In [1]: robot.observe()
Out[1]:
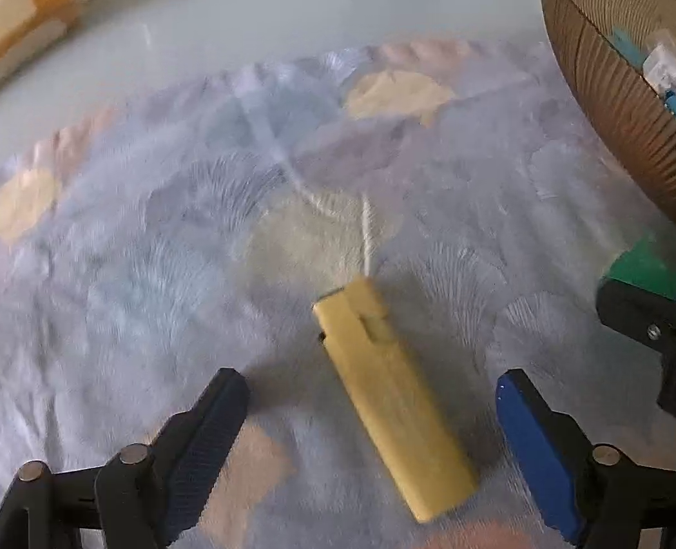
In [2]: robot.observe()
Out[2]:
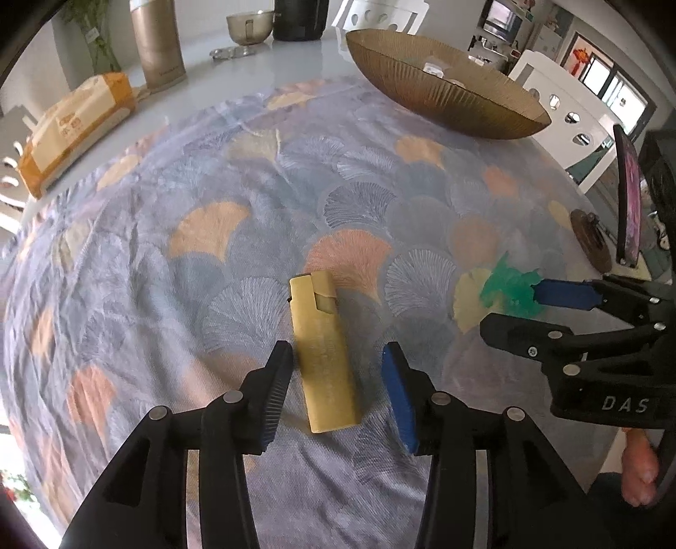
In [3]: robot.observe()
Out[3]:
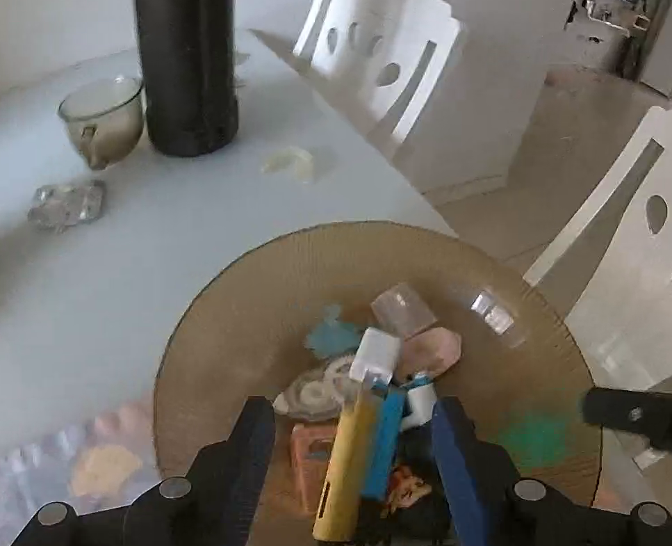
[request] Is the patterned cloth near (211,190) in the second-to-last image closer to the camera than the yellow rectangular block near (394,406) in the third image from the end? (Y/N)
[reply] N
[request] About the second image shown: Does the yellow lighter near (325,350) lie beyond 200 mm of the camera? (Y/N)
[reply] N
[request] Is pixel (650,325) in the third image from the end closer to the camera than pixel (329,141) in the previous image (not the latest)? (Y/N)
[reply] Y
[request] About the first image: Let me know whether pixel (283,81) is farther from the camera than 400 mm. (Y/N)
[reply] N
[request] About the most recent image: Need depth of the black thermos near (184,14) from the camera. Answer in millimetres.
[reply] 322 mm
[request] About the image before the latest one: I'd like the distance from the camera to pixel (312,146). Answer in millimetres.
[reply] 191 mm
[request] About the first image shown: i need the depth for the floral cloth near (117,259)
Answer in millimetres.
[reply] 133 mm
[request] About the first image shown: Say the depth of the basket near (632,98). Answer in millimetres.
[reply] 106 mm
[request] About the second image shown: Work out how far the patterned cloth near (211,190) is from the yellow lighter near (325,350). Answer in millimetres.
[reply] 137 mm
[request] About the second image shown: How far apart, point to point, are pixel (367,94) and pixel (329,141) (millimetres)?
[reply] 121 mm
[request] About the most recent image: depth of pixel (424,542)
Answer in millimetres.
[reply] 208 mm
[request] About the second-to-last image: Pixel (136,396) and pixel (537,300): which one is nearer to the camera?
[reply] Pixel (136,396)
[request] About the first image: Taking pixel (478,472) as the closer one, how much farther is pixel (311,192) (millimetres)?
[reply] 36 mm
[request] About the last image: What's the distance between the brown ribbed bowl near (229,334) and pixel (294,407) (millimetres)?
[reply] 63 mm
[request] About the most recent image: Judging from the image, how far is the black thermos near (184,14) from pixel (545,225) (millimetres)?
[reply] 1720 mm
